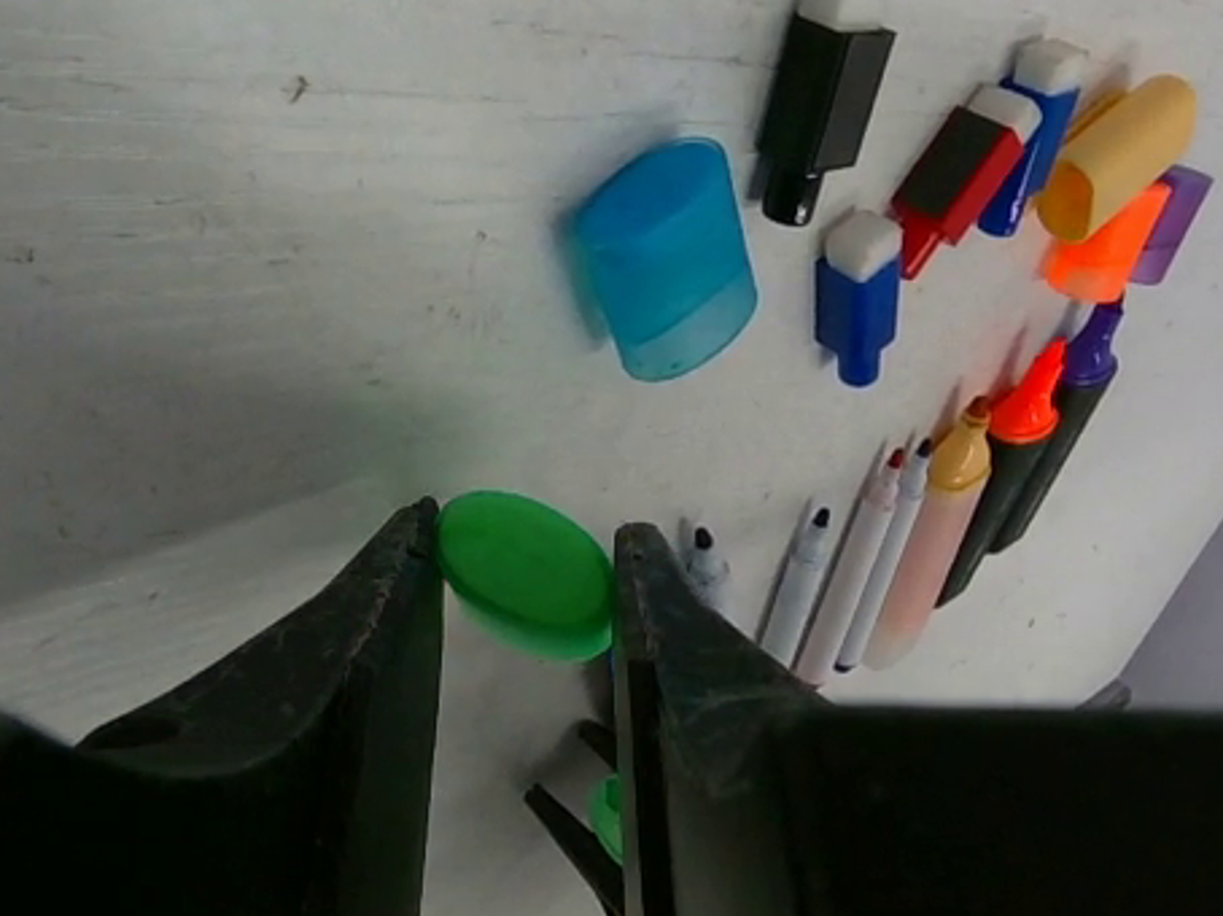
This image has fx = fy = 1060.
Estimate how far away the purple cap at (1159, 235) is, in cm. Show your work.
True span ≈ 3.1 cm
Opposite edges: (1137, 280), (1192, 169)
Span in the image = √((1192 − 1137)² + (280 − 169)²) = 124 px
Depth = focal length × true span ÷ span in the image = 1060 × 3.1 ÷ 124 = 26.5 cm
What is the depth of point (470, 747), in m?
0.222
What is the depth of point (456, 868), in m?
0.245
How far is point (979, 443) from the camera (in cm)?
28.6
